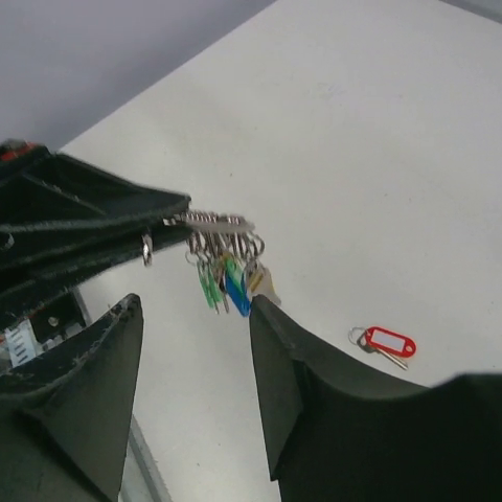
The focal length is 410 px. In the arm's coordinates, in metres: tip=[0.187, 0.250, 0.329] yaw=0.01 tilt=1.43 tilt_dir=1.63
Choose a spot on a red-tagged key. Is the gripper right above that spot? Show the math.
Red-tagged key: at (385, 341)
Spot straight below the gripper: (299, 423)
Error right in the image ≈ 0.096 m
Error up in the image ≈ 0.074 m
Image right, in the arm's axes = (cos(yaw), sin(yaw)) = (cos(0.01), sin(0.01)) = (1.000, 0.010)
Image up, in the arm's axes = (-sin(yaw), cos(yaw)) = (-0.010, 1.000)
Move = error right · image right + error up · image up = 0.096 · (1.000, 0.010) + 0.074 · (-0.010, 1.000) = (0.095, 0.075) m
Target = tip + move = (0.187, 0.250) + (0.095, 0.075) = (0.282, 0.325) m
Distance to move = √(0.095² + 0.075²) = 0.121 m
Lined up (within 0.02 m)? 0.121 ≥ 0.02, so no
